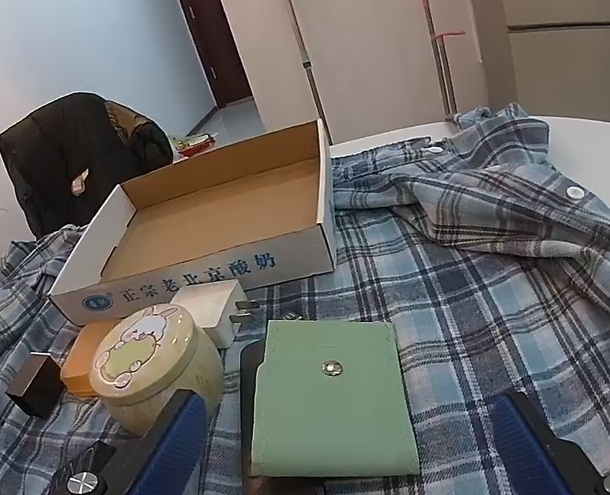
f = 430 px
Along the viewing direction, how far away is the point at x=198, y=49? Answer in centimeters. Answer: Around 410.2 centimeters.
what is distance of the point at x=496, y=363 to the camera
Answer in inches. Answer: 7.6 inches, roughly.
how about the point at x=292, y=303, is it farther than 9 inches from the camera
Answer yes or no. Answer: yes
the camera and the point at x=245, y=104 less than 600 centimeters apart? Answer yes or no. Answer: yes
